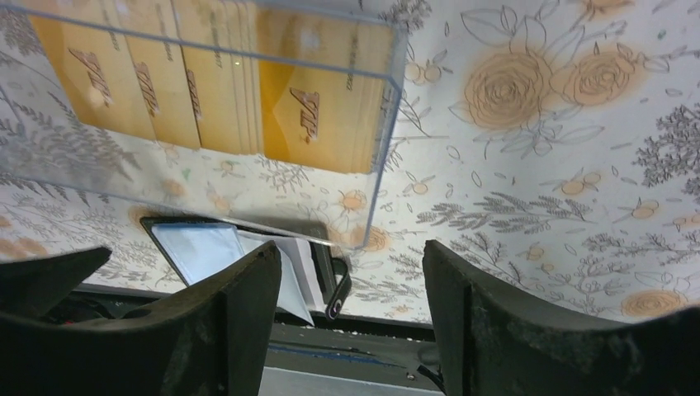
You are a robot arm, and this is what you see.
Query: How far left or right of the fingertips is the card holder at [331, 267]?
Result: Left by 17 millimetres.
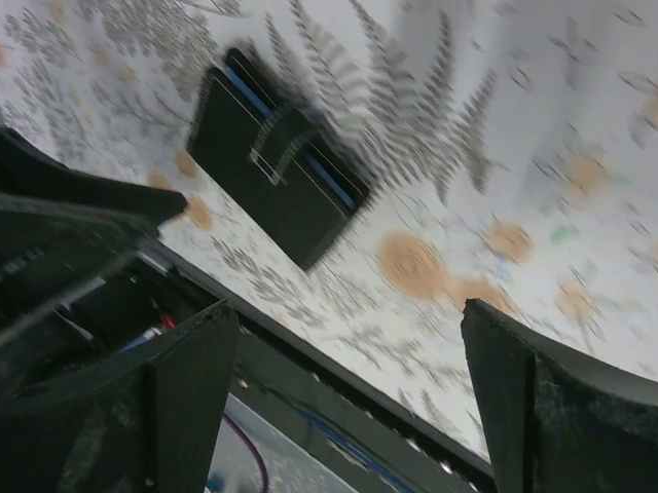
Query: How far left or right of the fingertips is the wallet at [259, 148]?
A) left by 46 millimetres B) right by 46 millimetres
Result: A
